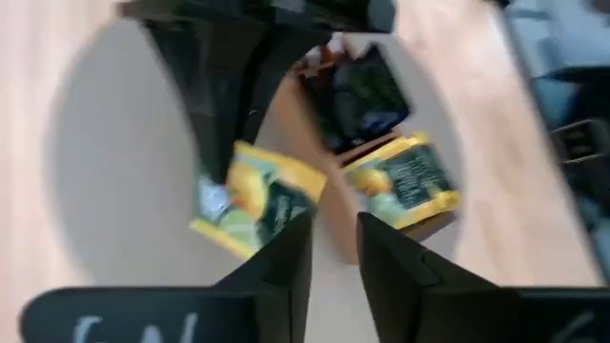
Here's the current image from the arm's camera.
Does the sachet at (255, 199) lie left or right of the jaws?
left
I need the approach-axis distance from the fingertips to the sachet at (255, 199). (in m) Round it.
0.03
